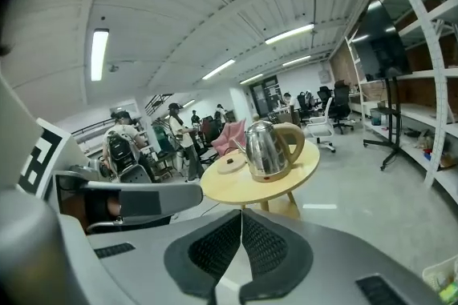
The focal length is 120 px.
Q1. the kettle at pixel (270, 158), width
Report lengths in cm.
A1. 20.3 cm.

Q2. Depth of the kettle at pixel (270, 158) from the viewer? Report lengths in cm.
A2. 38.1 cm.

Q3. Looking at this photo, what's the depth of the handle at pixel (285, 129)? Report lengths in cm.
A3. 37.6 cm.

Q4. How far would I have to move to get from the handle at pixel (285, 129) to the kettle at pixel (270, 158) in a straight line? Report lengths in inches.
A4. 4.1 in.

